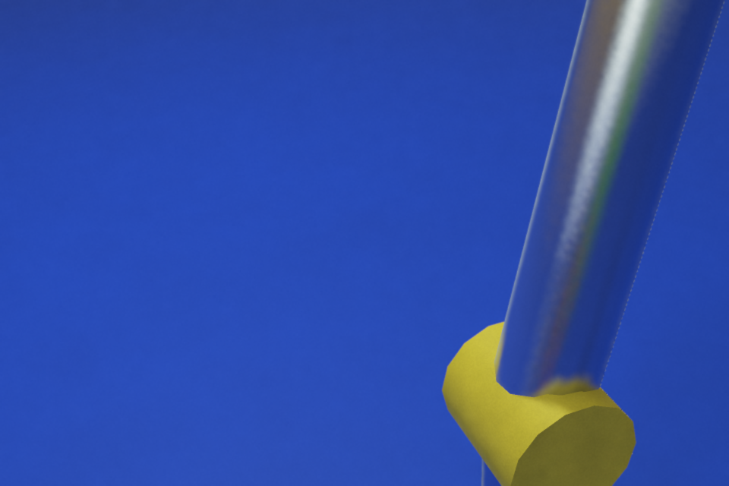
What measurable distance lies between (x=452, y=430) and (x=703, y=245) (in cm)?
28.9

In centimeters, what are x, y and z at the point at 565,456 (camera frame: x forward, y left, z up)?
(37.1, -7.9, -8.4)

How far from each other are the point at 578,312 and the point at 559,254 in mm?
24

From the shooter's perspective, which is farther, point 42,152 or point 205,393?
point 42,152

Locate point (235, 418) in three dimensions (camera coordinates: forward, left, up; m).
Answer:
(0.602, 0.082, -0.112)

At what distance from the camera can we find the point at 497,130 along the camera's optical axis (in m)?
0.94

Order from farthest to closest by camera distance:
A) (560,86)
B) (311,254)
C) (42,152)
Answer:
(560,86)
(42,152)
(311,254)

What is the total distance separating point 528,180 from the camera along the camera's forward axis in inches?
33.39

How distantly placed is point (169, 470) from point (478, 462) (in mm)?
184

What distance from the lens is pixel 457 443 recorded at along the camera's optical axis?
1.877 ft

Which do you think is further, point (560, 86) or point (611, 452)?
point (560, 86)

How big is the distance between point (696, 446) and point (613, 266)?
26.4 centimetres

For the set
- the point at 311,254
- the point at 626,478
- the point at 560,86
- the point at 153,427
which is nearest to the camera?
the point at 626,478

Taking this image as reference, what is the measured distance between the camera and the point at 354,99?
102.5cm

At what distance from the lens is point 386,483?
548 mm

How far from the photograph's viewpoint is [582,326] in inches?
13.95

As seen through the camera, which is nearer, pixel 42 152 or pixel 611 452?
pixel 611 452

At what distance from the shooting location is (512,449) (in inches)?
14.40

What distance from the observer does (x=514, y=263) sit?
73.5 cm

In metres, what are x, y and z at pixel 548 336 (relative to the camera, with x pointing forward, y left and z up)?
(0.359, -0.070, -0.035)

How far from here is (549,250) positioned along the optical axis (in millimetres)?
348

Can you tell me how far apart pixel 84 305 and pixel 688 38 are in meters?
0.53

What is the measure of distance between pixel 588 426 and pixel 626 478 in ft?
0.64
